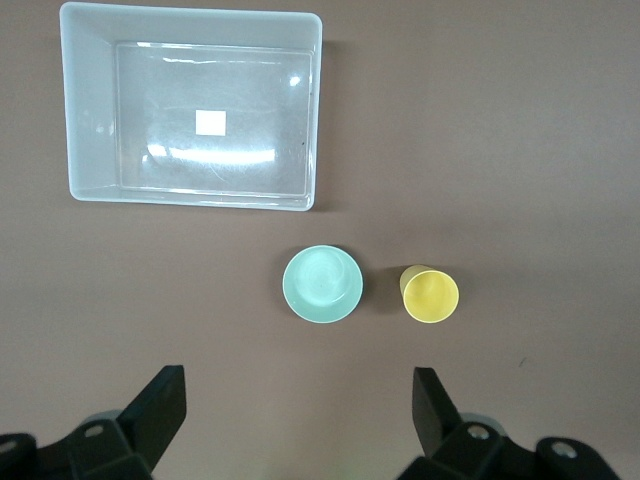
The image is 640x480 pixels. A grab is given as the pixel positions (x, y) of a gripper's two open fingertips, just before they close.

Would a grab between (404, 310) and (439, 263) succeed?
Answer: Yes

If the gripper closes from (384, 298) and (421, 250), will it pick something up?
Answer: No

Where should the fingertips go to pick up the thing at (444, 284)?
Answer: [[403, 311], [450, 271]]

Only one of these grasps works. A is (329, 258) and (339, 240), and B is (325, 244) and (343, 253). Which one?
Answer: A

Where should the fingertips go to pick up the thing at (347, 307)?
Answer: [[342, 282], [367, 282]]

